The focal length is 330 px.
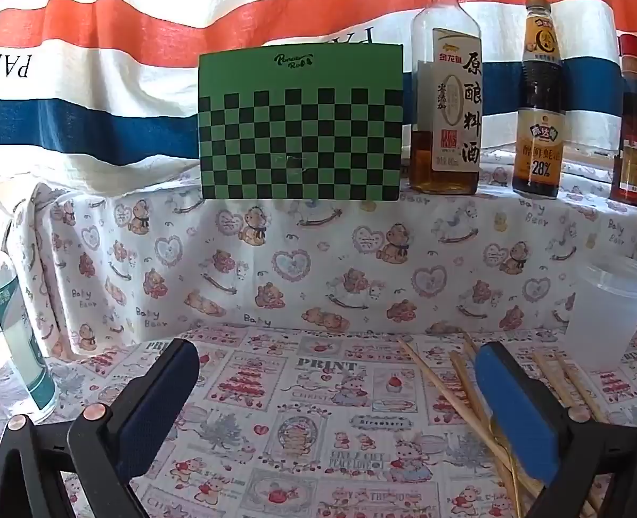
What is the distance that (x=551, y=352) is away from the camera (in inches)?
10.68

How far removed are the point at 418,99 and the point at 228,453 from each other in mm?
335

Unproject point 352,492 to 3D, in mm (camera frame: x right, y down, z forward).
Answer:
(19, 142, 161)

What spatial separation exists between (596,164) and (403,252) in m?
0.401

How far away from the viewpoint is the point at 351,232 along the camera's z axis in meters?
0.295

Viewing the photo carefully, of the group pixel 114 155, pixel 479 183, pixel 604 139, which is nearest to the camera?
pixel 604 139

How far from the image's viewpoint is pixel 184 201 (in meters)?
0.307

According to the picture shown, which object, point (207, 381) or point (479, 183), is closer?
point (207, 381)

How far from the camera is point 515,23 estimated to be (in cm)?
26.1

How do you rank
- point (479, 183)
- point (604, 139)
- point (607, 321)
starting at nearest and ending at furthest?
point (607, 321), point (604, 139), point (479, 183)

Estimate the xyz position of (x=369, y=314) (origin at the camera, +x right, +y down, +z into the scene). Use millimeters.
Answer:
(51, 55, 321)

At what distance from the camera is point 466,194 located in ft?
0.977

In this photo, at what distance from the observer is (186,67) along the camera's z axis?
0.304m

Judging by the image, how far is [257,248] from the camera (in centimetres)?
31.0

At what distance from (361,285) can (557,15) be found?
0.401 m

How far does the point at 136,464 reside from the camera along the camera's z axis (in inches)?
2.36

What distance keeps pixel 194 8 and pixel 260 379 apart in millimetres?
421

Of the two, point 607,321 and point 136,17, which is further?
point 136,17

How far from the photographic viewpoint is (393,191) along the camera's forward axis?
26.2 cm

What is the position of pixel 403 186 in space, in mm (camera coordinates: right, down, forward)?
(84, -72, 313)

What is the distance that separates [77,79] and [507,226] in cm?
51.1

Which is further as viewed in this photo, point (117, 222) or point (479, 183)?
point (479, 183)

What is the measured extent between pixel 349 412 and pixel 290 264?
0.481ft
